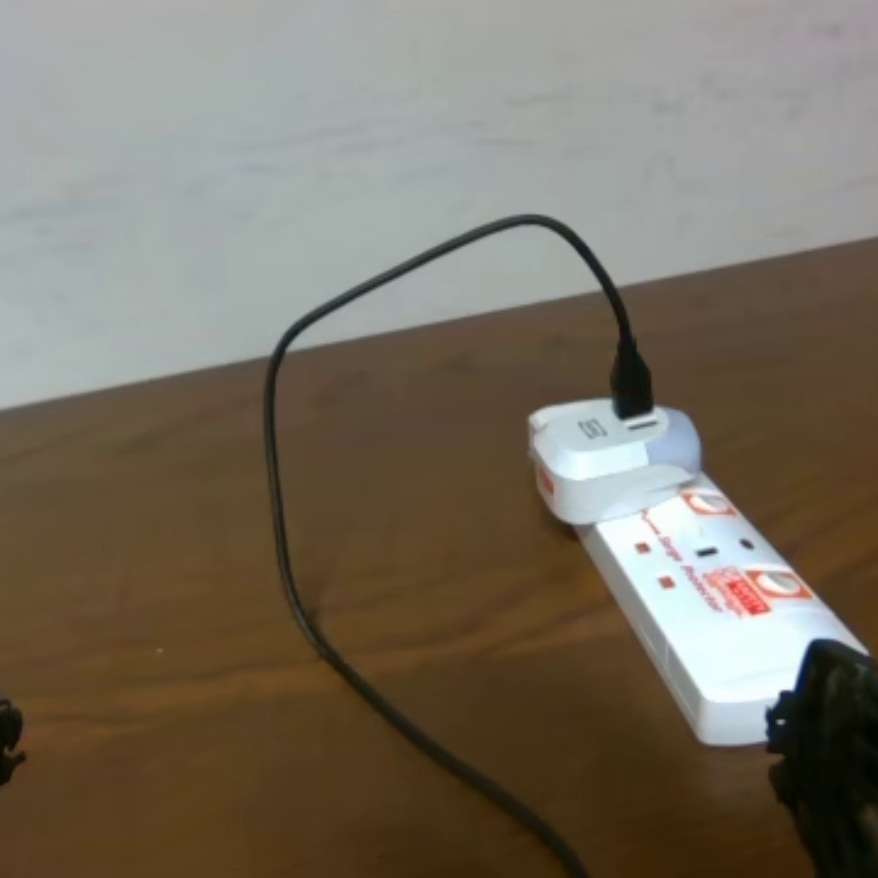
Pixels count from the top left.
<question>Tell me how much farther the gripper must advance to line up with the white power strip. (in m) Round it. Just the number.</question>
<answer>0.16</answer>
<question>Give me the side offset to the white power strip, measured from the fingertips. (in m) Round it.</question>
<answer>0.13 right</answer>
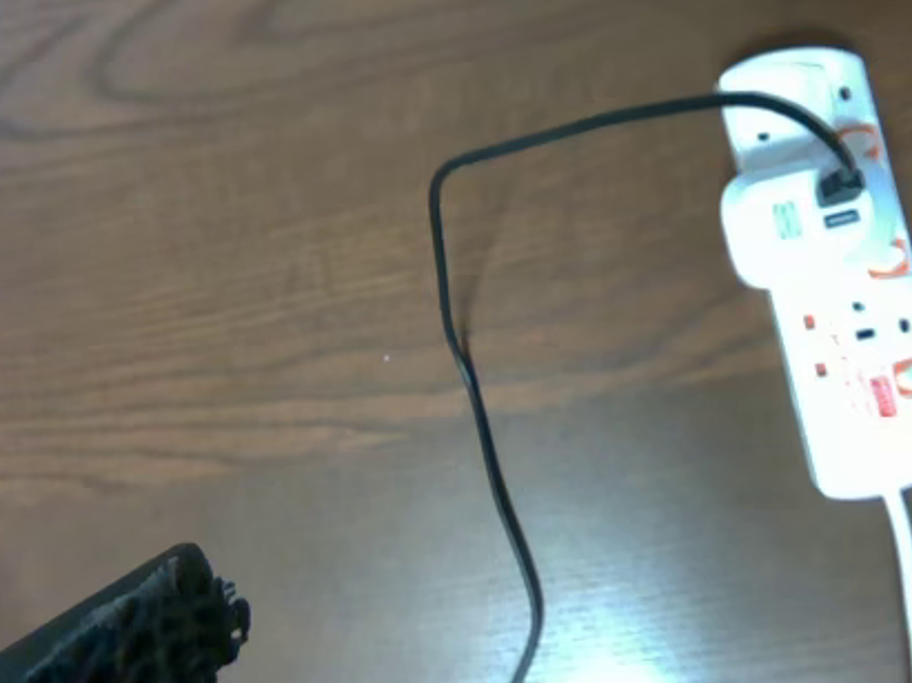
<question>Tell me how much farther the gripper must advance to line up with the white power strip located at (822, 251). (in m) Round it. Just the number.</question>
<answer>0.21</answer>
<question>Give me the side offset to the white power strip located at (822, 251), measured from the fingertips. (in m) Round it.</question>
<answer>0.11 right</answer>
